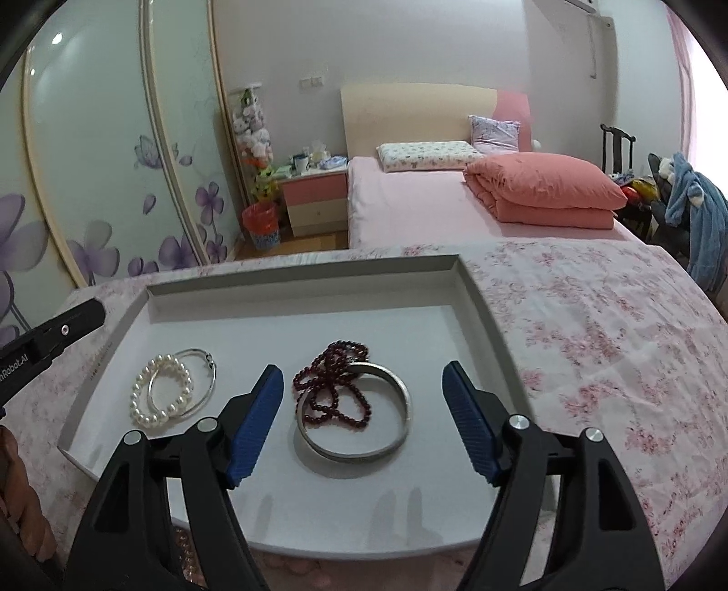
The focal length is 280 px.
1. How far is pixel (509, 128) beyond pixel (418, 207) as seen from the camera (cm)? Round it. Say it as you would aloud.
forty-nine centimetres
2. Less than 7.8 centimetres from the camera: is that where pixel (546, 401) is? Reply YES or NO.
NO
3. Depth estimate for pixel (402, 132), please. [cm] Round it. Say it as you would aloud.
one hundred seventy-eight centimetres
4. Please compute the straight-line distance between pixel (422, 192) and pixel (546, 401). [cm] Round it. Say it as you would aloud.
one hundred twenty-eight centimetres
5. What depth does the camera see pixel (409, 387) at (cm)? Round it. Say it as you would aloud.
seventeen centimetres
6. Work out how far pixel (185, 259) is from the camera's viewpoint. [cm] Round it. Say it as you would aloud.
one hundred thirty-two centimetres
